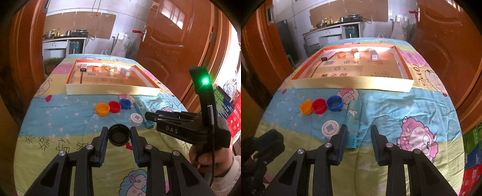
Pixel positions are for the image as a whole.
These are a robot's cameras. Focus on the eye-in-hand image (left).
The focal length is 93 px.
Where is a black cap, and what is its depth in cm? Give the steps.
Pixel: (119, 136)
Opposite edges: (118, 146), (119, 123)
Apparent size = √((119 - 118)² + (146 - 123)²) = 23 px
True size ≈ 3.2 cm
Distance from the camera = focal length × true size / apparent size = 93 × 3.2 / 23 = 12.9 cm
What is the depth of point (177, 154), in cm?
6.1
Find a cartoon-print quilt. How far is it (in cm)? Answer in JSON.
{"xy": [60, 117], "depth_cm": 16.0}
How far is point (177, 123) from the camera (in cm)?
11.1
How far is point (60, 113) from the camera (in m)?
0.169
